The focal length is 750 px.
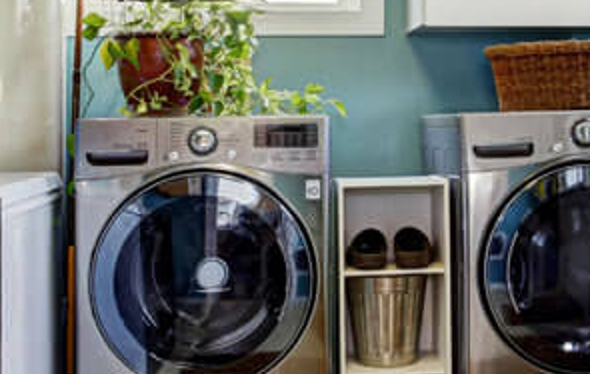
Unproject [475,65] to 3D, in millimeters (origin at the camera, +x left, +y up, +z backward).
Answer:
(-646, 438, -2669)

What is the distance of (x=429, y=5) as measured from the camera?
2.39 metres

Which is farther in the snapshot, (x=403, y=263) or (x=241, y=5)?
(x=241, y=5)

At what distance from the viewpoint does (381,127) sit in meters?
2.65

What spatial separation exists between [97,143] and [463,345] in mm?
1151

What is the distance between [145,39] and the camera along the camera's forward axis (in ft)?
7.02

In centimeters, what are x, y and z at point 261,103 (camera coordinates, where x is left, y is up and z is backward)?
(11, 28, -253)

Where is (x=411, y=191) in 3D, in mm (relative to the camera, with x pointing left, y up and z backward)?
(-392, -13, -2520)

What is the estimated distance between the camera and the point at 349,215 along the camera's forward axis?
2.55 metres

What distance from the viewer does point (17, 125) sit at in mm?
2177

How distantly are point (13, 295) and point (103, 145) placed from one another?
1.68 feet

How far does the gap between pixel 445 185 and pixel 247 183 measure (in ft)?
1.91

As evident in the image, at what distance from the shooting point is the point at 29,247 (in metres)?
1.80

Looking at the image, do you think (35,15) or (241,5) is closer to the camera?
(35,15)

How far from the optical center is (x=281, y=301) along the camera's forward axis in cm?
203

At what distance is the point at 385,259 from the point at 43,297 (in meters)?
0.94

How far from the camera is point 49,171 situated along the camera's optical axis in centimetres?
224

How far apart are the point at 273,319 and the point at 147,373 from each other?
0.37 metres

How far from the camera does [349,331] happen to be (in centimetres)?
247

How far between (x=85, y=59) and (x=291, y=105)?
737 mm

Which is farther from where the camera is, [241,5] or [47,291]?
[241,5]
